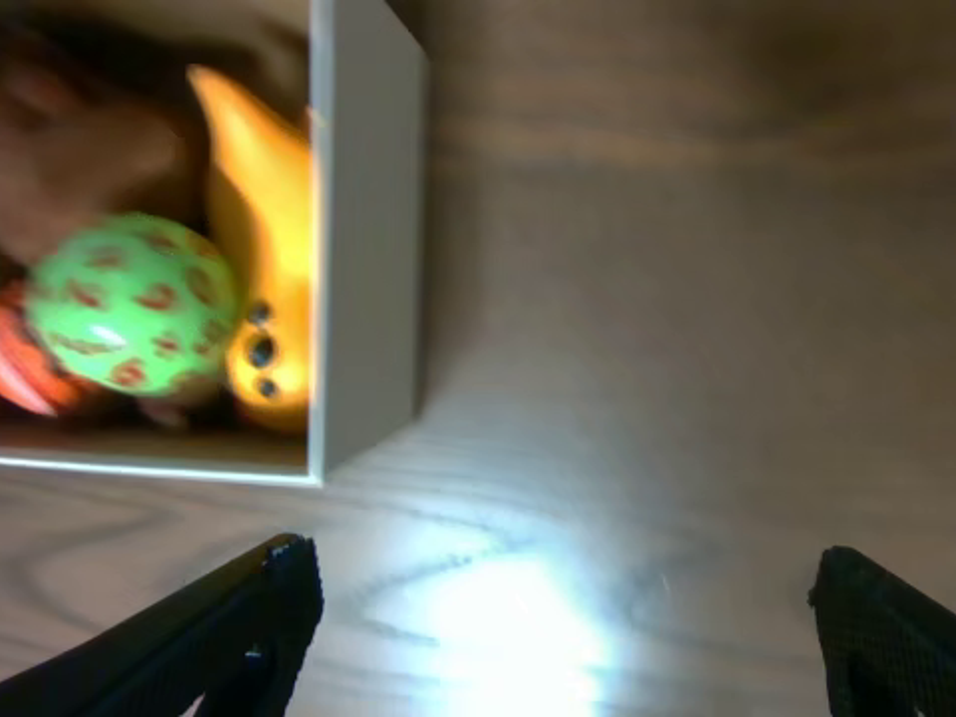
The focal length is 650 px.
<question>Relative to where the hand is now, is the container at (371, 239) left or right? Reply in plain English.</question>
<answer>Left, that's it.</answer>
<question>how far forward must the claw go to be level with the container at (371, 239)
Reply in plain English.</question>
<answer>I'd say 17.7cm.</answer>
